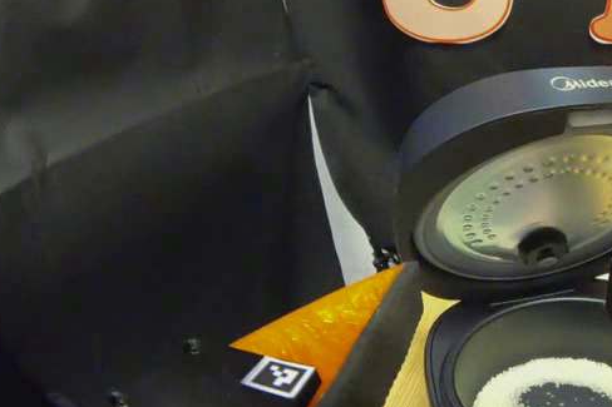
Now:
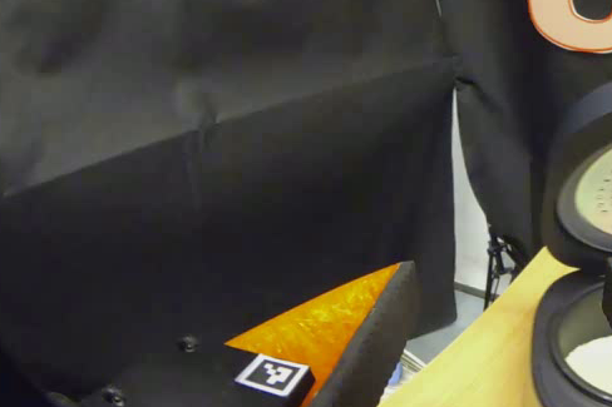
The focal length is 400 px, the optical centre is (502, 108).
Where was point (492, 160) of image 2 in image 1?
[358, 170]
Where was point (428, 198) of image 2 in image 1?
[298, 216]
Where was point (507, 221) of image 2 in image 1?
[383, 234]
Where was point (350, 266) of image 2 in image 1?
[228, 307]
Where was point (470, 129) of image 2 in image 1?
[331, 138]
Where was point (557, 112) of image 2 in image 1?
[421, 110]
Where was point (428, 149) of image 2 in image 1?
[288, 167]
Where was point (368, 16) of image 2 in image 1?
[206, 22]
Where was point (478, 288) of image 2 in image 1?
hidden
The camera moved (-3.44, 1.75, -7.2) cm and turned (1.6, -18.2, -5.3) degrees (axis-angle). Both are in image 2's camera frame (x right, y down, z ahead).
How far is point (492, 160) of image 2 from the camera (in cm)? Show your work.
Same point in image 1: (358, 170)
Lens distortion: too large to triangulate
Estimated depth: about 113.4 cm
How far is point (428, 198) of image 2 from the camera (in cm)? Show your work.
Same point in image 1: (298, 216)
Lens distortion: too large to triangulate
Estimated depth: about 106.0 cm
